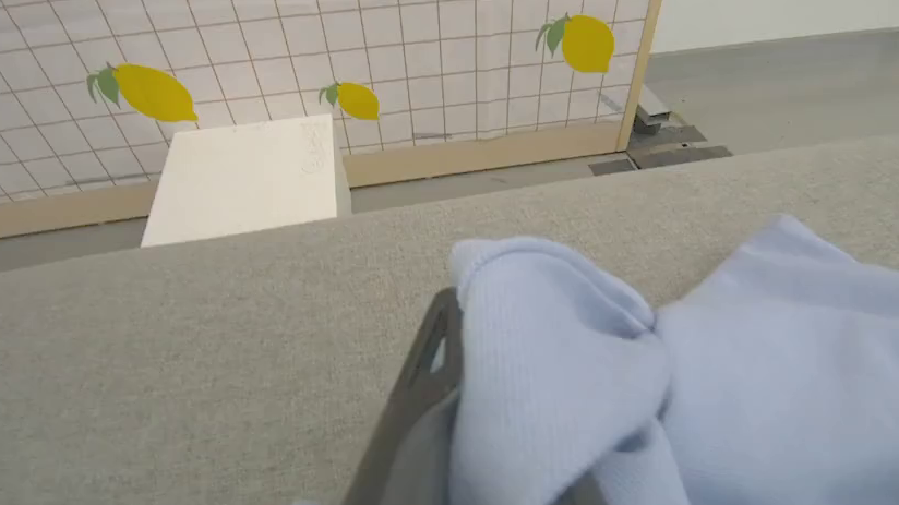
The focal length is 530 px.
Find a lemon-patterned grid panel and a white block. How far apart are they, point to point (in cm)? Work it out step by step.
Lemon-patterned grid panel: at (194, 3), depth ~ 61.8 cm
White block: at (244, 177), depth ~ 67.5 cm
Gap across the image ~ 20.0 cm
Depth gap = 67.5 - 61.8 = 5.7 cm
Total distance = sqrt(gap across the image**2 + depth gap**2) = sqrt(20.0**2 + 5.7**2) = 20.8 cm
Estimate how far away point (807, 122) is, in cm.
96.6
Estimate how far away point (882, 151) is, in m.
0.321
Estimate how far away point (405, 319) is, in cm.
23.6
